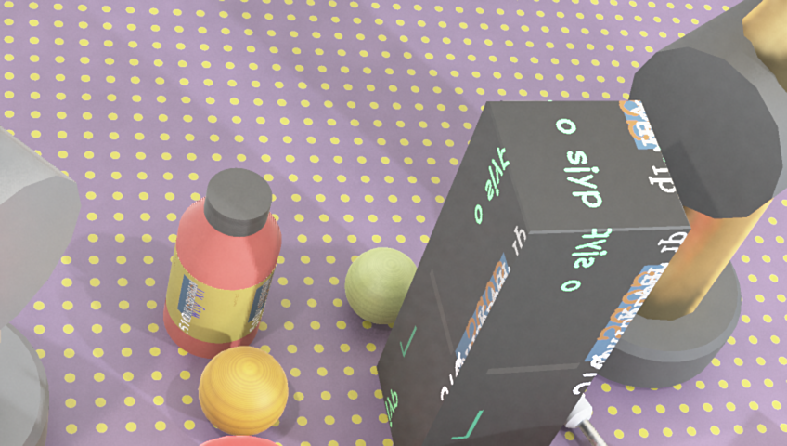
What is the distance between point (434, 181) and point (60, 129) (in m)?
0.21

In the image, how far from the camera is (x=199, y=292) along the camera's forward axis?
0.67 metres

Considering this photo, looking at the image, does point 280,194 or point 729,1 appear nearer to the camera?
point 280,194

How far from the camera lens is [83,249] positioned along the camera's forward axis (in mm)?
730

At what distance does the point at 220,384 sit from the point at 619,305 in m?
0.19

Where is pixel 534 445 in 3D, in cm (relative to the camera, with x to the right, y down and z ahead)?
(6.8, 10.8, 68.4)

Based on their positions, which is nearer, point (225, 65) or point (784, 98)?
point (784, 98)

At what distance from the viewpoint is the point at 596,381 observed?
29.64 inches

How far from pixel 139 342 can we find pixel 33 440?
0.307ft

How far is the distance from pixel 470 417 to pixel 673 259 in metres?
0.14

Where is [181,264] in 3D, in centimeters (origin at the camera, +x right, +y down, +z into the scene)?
(-10.0, 1.9, 66.3)

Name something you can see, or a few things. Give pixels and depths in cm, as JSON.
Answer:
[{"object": "ball", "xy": [243, 390], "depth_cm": 65.5}, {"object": "box", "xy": [530, 273], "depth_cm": 55.3}]

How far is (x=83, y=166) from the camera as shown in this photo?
761 mm

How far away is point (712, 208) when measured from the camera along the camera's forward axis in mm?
642

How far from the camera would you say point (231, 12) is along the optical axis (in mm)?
856

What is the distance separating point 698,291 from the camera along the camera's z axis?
2.386 feet

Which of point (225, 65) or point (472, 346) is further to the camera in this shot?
point (225, 65)

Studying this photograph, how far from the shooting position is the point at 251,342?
0.72m
